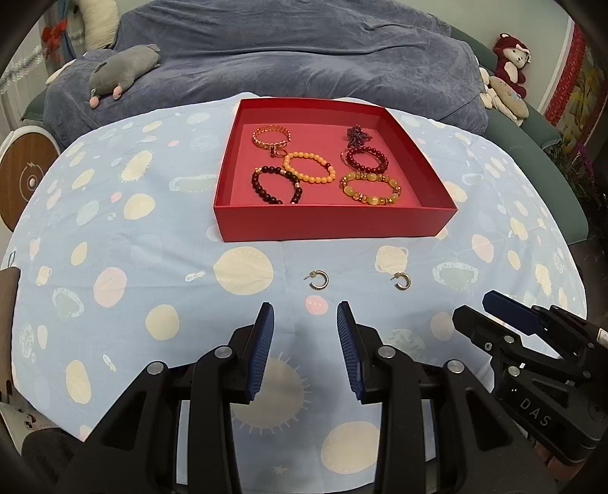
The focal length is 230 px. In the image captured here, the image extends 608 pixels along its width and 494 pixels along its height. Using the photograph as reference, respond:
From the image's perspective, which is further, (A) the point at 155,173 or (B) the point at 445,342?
(A) the point at 155,173

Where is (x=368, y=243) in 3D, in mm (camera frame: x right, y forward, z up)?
(65, 234, 4)

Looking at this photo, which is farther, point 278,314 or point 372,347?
point 278,314

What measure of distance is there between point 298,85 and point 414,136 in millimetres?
552

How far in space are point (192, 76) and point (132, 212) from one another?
79.4cm

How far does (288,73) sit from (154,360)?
3.033 ft

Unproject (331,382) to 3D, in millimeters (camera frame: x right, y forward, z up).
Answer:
(21, 161, -106)

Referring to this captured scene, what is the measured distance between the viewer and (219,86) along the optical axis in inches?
26.22

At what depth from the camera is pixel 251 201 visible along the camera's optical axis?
24.8cm

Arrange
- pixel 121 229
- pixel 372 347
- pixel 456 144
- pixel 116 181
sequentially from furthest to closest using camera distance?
pixel 456 144 → pixel 116 181 → pixel 121 229 → pixel 372 347

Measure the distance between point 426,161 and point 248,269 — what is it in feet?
0.806

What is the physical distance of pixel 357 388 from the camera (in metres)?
0.070

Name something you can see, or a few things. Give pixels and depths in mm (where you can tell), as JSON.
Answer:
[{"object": "blue-covered sofa", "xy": [285, 49], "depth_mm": 851}, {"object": "red open box", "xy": [334, 224], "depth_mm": 211}, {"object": "orange bead bracelet", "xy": [310, 167]}, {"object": "grey plush toy", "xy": [122, 70]}]

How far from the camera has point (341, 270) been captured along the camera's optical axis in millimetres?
215

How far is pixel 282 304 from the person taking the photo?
0.192m

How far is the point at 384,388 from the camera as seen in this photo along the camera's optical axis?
6.5 cm

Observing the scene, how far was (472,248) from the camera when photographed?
9.78 inches

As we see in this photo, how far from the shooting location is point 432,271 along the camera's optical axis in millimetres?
224
